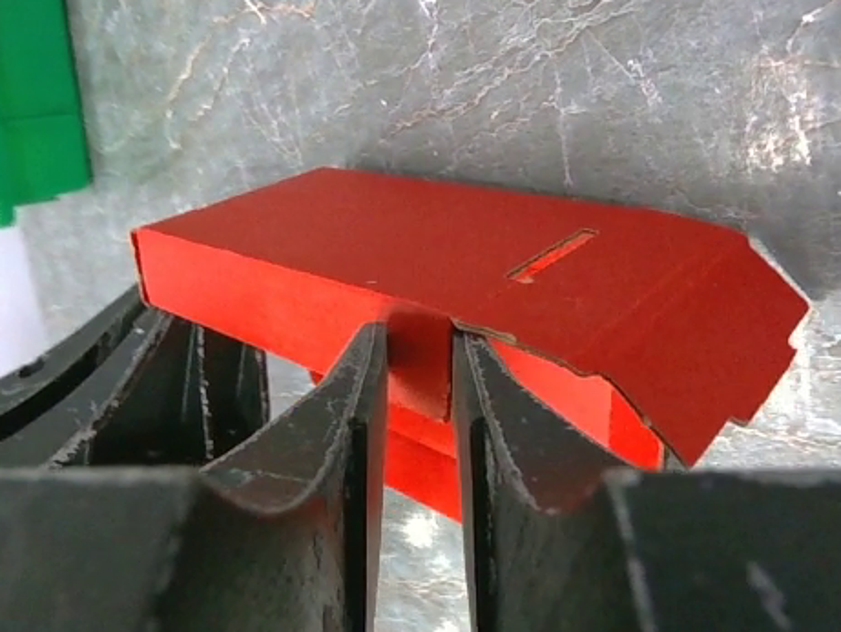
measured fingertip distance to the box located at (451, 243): 0.03 m.
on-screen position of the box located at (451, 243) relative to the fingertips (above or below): Above.
